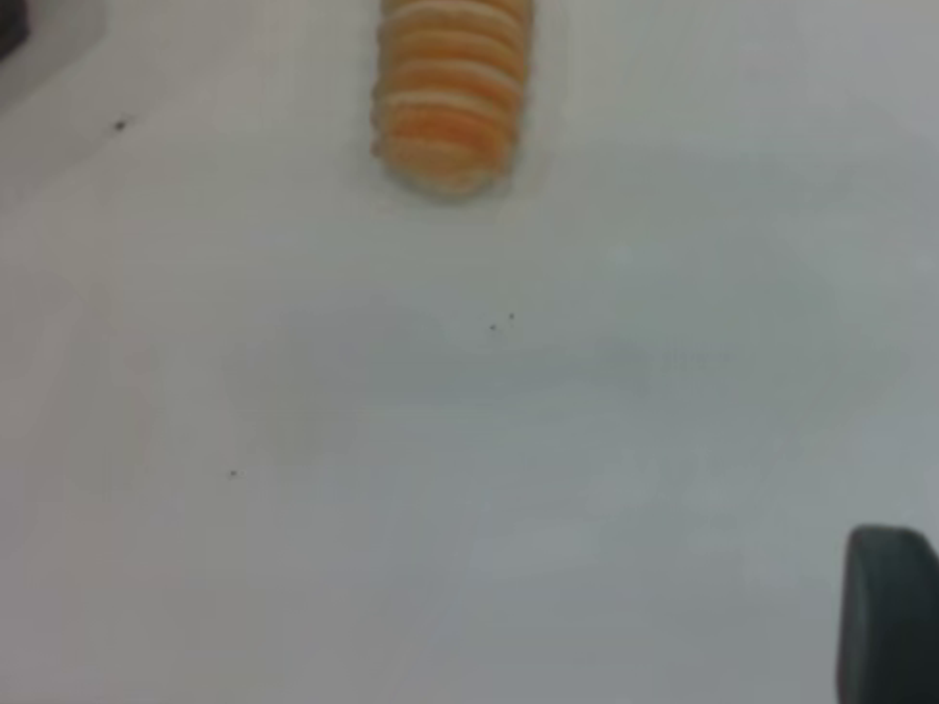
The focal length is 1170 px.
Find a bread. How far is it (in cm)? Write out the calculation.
Position in the image: (455, 4)
Edge pixels: (379, 36), (526, 49)
Size in pixels = sqrt((526 - 379)**2 + (49 - 36)**2) = 148 px
Physical size ~ 6.2 cm
Distance = focal length * physical size / size in pixels = 1170 * 6.2 / 148 = 49.0 cm
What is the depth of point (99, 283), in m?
0.47
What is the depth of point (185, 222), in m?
0.49
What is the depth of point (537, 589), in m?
0.42
